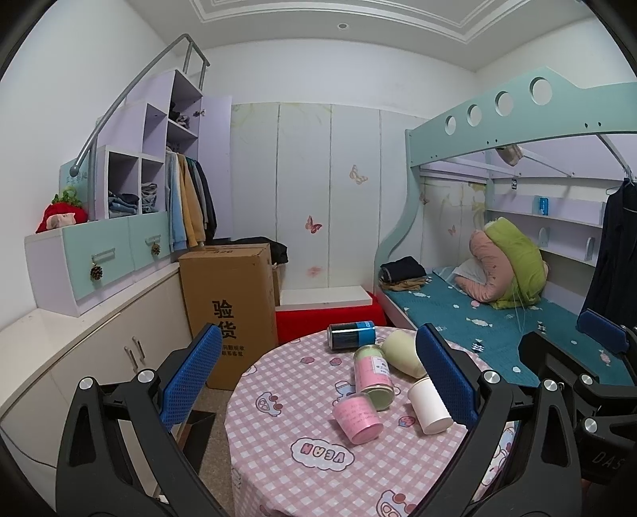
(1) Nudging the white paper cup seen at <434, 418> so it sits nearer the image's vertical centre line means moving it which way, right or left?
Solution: Left
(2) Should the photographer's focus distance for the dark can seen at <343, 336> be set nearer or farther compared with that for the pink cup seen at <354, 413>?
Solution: Farther
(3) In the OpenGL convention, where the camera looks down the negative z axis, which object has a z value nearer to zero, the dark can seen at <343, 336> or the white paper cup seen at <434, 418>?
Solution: The white paper cup
